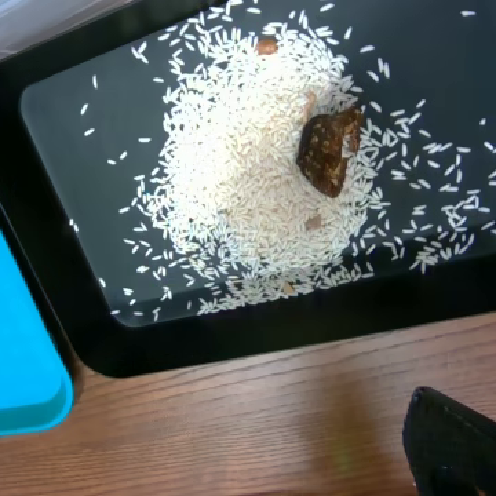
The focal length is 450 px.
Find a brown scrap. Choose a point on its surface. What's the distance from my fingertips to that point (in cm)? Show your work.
Where the fingertips would meet: pixel (188, 410), depth: about 9.5 cm
Brown scrap: pixel (332, 131), depth: about 21.2 cm
Forward = object depth - fingertip depth = 21.2 - 9.5 = 11.7 cm
Right of the fingertips: about 6.9 cm
Down from the fingertips: about -8.9 cm
Total distance = sqrt(forward^2 + right^2 + down^2) = sqrt(11.7^2 + 6.9^2 + (-8.9)^2) = 16.2 cm
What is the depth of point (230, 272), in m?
0.274
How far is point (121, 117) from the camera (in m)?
0.248
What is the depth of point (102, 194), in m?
0.270
